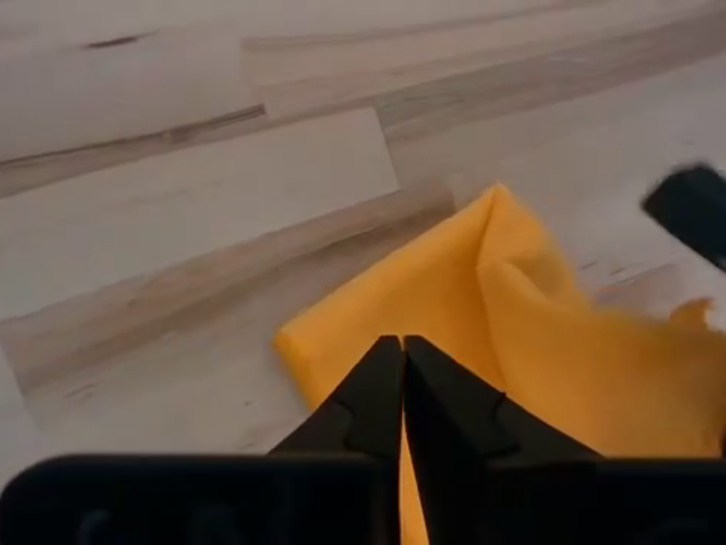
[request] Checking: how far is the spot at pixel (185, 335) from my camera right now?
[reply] Estimated at 19.9 centimetres.
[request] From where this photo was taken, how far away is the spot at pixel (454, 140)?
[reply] It's 24.7 centimetres away.
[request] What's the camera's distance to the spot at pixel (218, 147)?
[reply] Depth: 20.5 centimetres.
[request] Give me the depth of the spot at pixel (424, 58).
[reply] It's roughly 24.1 centimetres from the lens.
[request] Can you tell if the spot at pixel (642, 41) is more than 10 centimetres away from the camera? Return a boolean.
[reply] True
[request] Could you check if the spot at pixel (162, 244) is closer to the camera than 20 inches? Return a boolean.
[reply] True
